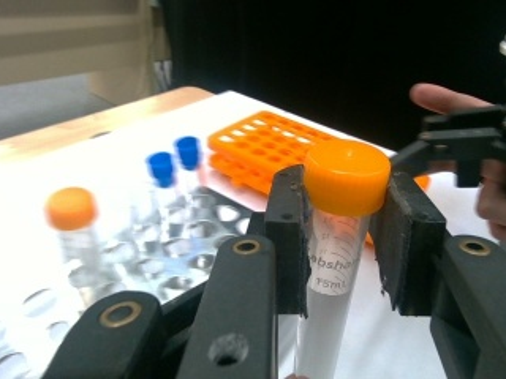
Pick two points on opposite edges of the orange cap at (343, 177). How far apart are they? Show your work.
True size ≈ 2.3 cm
Endpoints: (303, 171), (386, 184)
Size in the image = sqrt((386 - 303)^2 + (184 - 171)^2) = 84 px
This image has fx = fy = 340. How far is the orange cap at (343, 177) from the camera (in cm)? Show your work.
Depth = focal length * true size / size in the image = 340 * 2.3 / 84 = 9.3 cm
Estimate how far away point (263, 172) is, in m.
0.384
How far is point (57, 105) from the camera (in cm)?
190.3
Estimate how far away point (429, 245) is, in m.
0.080
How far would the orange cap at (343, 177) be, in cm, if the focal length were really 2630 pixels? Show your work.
Depth = focal length * true size / size in the image = 2630 * 2.3 / 84 = 72.0 cm
